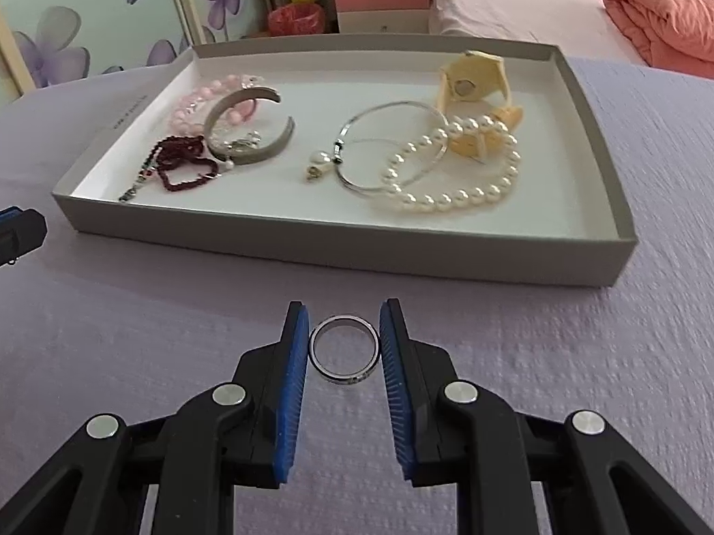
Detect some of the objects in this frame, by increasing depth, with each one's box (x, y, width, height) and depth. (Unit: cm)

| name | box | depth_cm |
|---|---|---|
| white shallow box | [54, 35, 583, 251] | 20.5 |
| white pearl bracelet | [381, 116, 141, 97] | 22.2 |
| yellow wristwatch | [435, 50, 88, 108] | 27.5 |
| dark red beaded bracelet | [119, 136, 100, 66] | 28.0 |
| pink beaded bracelet | [169, 74, 94, 62] | 31.5 |
| red basket | [268, 3, 57, 33] | 191.1 |

